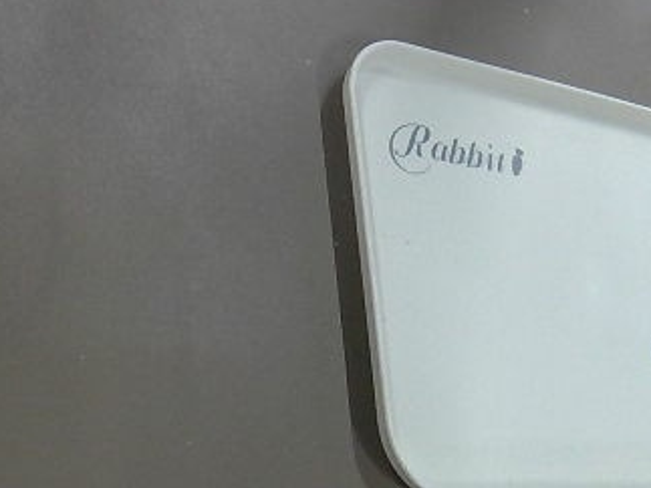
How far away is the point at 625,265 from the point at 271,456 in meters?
0.250

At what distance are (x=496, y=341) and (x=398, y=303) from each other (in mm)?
58

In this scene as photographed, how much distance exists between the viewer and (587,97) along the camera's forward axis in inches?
21.43

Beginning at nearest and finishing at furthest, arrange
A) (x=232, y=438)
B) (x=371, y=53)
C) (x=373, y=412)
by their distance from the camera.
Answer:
(x=232, y=438)
(x=373, y=412)
(x=371, y=53)

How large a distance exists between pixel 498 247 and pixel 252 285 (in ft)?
0.471

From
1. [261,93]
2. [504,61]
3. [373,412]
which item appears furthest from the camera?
[504,61]

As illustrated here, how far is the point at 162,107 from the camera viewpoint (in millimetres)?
396

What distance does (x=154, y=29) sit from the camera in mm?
407

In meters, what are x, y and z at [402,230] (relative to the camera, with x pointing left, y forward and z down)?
(-0.035, 0.444, -0.006)

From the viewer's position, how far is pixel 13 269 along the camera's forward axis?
334mm

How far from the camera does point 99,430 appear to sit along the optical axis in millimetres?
331

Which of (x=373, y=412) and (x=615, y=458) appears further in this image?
(x=615, y=458)

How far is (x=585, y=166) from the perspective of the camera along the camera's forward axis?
533 mm

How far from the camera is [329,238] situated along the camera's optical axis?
42.1 centimetres

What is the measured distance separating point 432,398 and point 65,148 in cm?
19.1

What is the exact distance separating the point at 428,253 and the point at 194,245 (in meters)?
0.122

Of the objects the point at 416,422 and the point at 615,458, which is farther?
the point at 615,458

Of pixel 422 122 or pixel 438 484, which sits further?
pixel 422 122

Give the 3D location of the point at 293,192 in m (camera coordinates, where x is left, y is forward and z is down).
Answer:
(0.014, 0.420, -0.023)

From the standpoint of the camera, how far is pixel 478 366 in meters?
0.442

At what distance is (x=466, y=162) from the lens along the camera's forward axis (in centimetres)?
48.4

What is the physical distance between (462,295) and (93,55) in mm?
200

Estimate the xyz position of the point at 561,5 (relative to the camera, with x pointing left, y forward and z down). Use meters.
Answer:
(-0.134, 0.576, -0.136)
